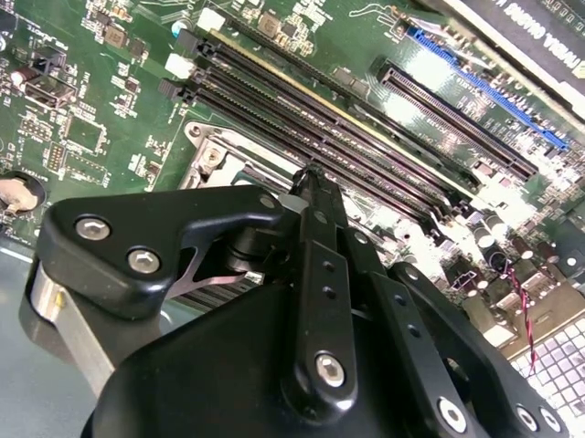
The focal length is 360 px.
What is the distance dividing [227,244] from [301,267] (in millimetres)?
30

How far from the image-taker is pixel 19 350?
0.250m

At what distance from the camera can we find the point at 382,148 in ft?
0.563

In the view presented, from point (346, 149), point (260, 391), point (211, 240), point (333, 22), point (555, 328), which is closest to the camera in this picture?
point (260, 391)

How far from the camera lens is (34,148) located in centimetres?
18.0

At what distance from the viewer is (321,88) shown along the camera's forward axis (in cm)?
14.5

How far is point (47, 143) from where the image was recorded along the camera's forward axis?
0.178 metres

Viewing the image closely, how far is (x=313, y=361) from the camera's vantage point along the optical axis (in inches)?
2.53

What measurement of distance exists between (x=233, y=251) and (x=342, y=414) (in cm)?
6.1

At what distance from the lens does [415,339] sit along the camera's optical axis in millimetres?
81

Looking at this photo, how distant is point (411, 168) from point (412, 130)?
1.9cm

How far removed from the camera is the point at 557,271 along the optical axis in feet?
0.667

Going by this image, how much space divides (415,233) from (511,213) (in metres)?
0.052

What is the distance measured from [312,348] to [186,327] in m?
0.025

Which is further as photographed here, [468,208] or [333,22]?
[468,208]

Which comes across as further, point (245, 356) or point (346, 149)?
point (346, 149)

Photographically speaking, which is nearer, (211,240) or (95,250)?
(95,250)

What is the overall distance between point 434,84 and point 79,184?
7.21 inches

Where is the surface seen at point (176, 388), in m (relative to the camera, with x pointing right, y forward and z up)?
(-0.018, 0.057, -0.027)

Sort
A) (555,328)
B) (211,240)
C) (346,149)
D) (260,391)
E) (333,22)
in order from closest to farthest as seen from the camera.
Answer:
(260,391) < (211,240) < (333,22) < (346,149) < (555,328)

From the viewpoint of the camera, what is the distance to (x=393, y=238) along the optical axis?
20.2cm

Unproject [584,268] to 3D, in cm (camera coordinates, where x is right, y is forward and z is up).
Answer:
(15.4, 18.8, -2.8)

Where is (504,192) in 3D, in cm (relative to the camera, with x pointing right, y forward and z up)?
(11.1, 18.8, 1.3)
